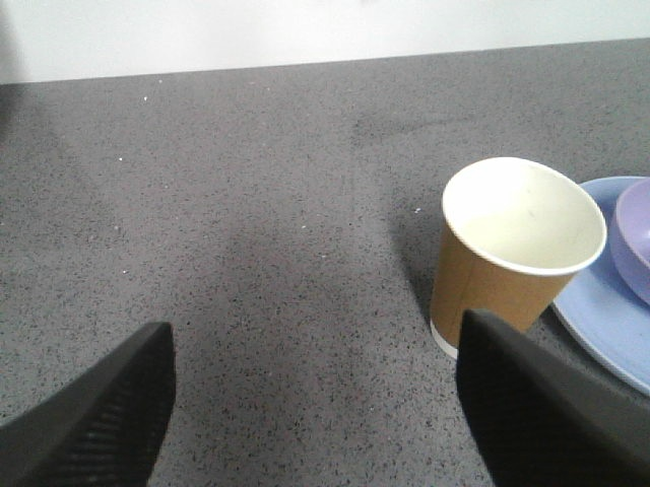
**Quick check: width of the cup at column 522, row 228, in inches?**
3in

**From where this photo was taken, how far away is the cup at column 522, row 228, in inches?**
13in

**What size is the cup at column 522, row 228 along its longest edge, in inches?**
5in

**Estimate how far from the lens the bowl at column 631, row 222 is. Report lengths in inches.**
16in

